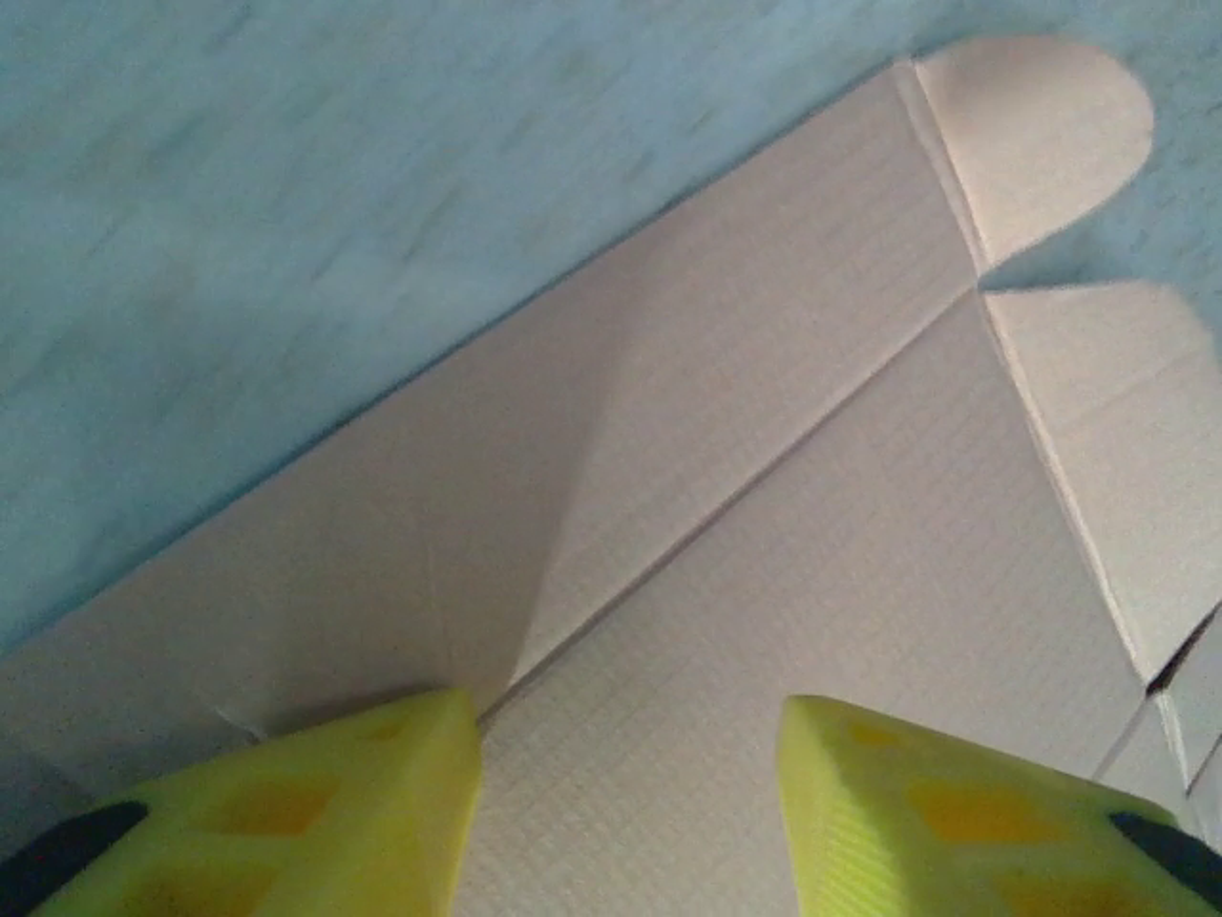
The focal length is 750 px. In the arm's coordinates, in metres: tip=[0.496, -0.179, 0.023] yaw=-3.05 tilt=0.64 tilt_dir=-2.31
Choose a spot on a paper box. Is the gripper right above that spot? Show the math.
Paper box: at (760, 463)
Going straight down, the gripper lands at: (585, 702)
Error right in the picture ≈ 0.028 m
Error up in the picture ≈ 0.033 m
Picture right, in the arm's axes = (cos(yaw), sin(yaw)) = (cos(-3.05), sin(-3.05)) = (-0.996, -0.091)
Picture up, in the arm's axes = (-sin(yaw), cos(yaw)) = (0.091, -0.996)
Move = error right * picture right + error up * picture up = 0.028 * (-0.996, -0.091) + 0.033 * (0.091, -0.996) = (-0.025, -0.035) m
Target = tip + move = (0.496, -0.179) + (-0.025, -0.035) = (0.471, -0.214) m
Length of the move = sqrt((-0.025)^2 + (-0.035)^2) = 0.043 m
Lined up (within 0.02 m)? 0.043 >= 0.02, so no
